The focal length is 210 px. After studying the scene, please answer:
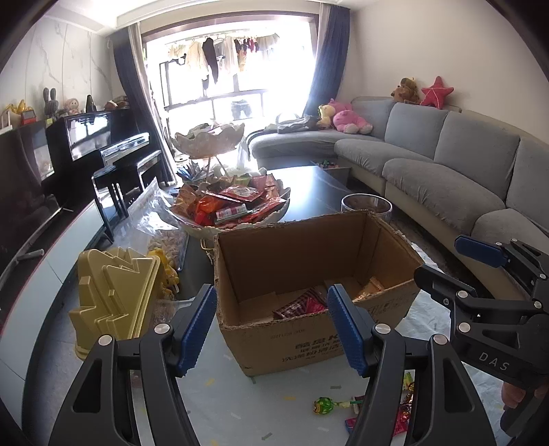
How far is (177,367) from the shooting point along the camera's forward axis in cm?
6.0

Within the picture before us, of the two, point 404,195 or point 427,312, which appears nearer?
point 427,312

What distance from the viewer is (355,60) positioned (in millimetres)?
1957

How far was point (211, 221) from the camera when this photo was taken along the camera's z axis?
442 mm

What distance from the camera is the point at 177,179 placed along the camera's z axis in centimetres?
236.6

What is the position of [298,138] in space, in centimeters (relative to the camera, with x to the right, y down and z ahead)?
(23.3, -82.7, 170.3)

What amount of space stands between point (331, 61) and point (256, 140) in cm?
160.7

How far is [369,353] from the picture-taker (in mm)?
65

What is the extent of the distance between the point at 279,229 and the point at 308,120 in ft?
6.833

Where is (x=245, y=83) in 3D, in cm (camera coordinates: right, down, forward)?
(-49.3, -276.5, 314.8)

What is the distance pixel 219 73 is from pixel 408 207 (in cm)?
295.5

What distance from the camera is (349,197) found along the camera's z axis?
0.385 meters

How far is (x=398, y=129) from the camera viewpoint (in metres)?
1.508

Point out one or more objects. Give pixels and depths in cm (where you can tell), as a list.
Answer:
- yellow plastic container (113, 295): 20.2 cm
- green lollipop (324, 405): 18.5 cm
- piano (103, 144)
- white two-tier dish (233, 206): 44.7 cm
- open cardboard box (309, 247): 31.3 cm
- grey sofa (463, 165)

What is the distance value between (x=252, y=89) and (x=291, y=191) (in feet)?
11.662

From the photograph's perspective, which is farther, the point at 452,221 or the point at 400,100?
the point at 400,100

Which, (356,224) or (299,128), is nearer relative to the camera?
(356,224)

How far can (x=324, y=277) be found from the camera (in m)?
0.363
